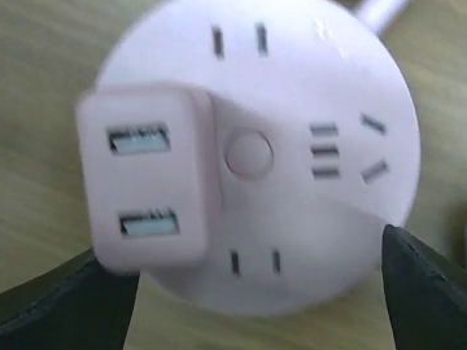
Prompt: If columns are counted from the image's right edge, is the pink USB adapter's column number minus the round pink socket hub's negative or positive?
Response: positive

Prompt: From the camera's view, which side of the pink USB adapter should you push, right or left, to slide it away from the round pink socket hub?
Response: right

